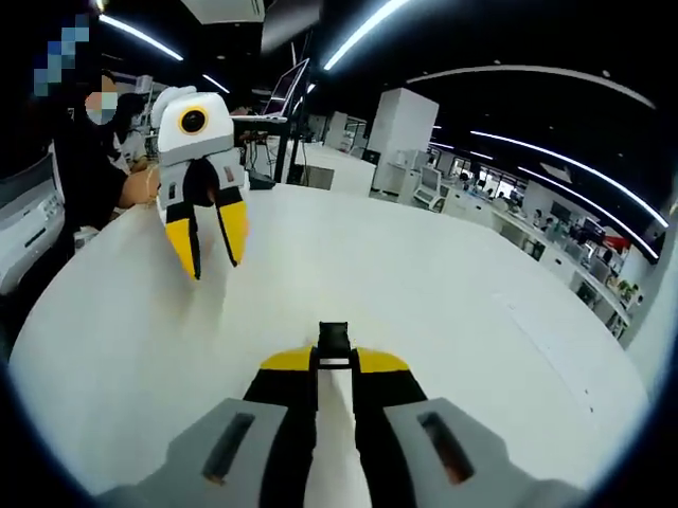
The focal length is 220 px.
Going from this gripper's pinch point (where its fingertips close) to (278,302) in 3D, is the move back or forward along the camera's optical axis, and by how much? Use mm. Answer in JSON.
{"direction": "forward", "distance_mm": 82}

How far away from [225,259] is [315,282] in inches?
4.48

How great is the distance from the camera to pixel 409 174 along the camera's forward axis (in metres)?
3.617

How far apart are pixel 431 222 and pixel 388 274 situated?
36.3cm

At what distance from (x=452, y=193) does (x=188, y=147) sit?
10.478 feet

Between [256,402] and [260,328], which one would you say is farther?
[260,328]

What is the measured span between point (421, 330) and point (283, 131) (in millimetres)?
831

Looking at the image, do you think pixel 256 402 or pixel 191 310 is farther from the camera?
pixel 191 310

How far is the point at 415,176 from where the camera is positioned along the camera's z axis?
3.460 metres

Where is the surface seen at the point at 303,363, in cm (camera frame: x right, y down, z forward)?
(-1.8, 5.5, 10.4)

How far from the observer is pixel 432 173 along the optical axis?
113.56 inches

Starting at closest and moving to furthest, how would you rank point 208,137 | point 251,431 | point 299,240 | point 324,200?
point 251,431 → point 208,137 → point 299,240 → point 324,200

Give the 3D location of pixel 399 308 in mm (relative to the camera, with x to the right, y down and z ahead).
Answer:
(67, 57, 236)

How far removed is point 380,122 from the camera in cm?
420.4

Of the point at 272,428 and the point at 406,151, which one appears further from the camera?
the point at 406,151

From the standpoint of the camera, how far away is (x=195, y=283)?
0.655ft

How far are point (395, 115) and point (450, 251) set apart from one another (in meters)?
4.434

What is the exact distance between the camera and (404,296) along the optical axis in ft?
0.843

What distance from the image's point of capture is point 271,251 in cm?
28.5

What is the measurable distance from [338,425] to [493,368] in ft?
0.562

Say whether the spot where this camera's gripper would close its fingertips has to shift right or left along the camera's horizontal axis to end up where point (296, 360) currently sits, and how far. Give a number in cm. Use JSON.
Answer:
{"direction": "left", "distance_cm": 3.4}

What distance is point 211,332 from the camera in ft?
0.523

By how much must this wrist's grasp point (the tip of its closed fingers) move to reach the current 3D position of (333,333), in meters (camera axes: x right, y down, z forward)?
(-0.015, 0.000, 0.028)

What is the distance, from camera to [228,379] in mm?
130

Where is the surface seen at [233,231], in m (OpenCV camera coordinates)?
(-0.080, -0.020, 0.157)

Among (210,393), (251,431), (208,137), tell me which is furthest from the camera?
(208,137)

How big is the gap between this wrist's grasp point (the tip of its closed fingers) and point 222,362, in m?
0.104
